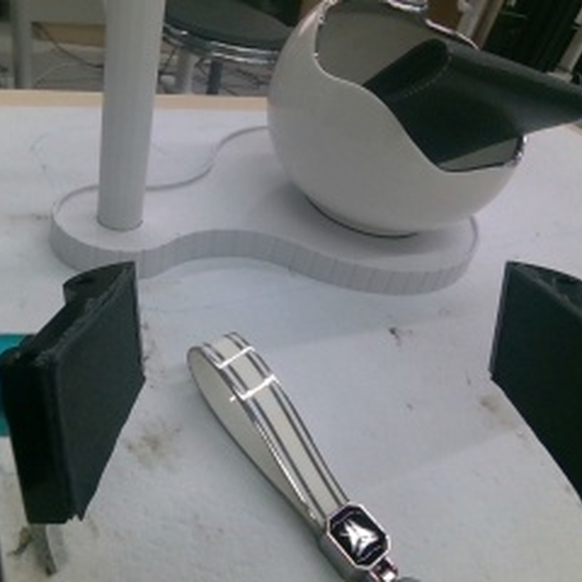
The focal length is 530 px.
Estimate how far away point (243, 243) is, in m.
0.26
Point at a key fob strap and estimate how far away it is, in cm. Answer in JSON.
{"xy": [272, 406], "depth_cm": 17.4}
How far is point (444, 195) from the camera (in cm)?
24.5
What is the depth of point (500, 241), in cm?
35.3
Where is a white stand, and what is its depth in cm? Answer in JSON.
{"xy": [267, 236], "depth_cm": 26.3}
